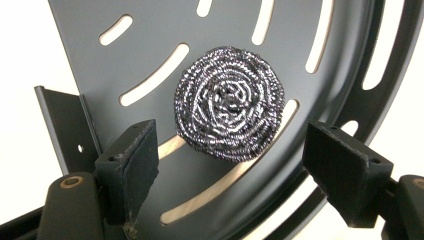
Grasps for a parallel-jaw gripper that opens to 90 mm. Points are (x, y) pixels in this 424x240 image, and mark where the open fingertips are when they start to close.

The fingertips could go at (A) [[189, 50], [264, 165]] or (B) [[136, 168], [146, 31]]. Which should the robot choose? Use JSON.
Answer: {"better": "A", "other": "misses"}

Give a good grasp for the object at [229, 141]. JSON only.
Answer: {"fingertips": [[191, 51], [260, 164]]}

